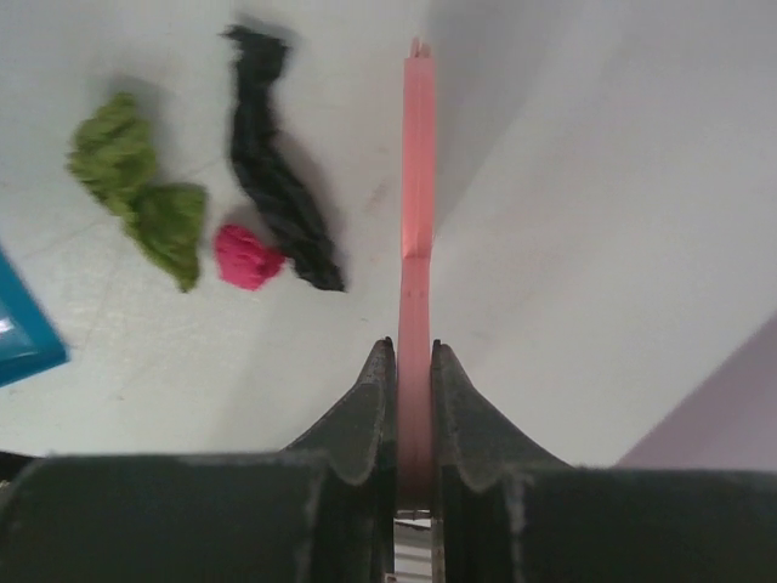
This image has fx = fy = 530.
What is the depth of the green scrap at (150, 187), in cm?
23.4
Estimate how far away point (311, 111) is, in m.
0.25
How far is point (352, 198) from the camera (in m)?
0.28
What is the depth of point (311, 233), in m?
0.28
